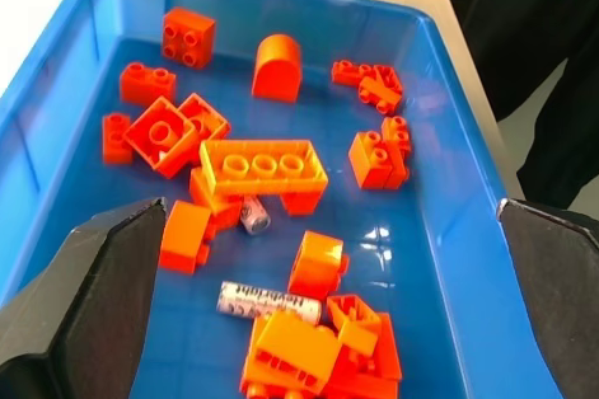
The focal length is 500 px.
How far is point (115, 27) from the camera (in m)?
0.329
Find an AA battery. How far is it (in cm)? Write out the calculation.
Location: (243, 300)
Edge pixels: (220, 295), (320, 316)
Span in the image = √((320 - 220)² + (316 - 295)²) = 102 px
True span ≈ 4.3 cm
Distance from the camera = focal length · true span / span in the image = 500 · 4.3 / 102 = 21.1 cm
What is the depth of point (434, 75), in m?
0.307
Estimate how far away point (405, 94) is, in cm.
34.3
